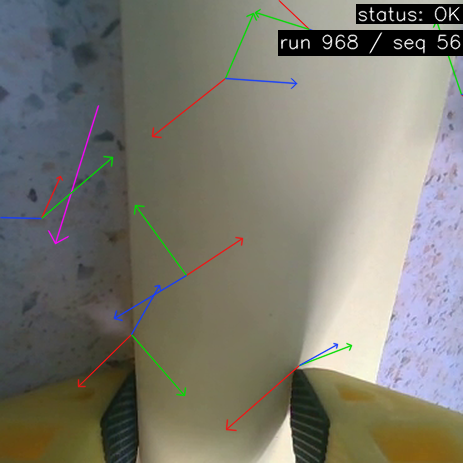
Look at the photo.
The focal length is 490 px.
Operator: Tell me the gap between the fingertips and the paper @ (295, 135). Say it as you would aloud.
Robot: five centimetres
